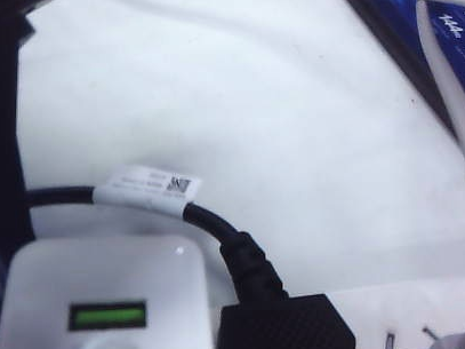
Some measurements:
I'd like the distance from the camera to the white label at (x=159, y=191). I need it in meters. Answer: It's roughly 0.182 meters from the lens.
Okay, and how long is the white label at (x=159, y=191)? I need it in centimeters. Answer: I'd guess 3.2 centimeters.
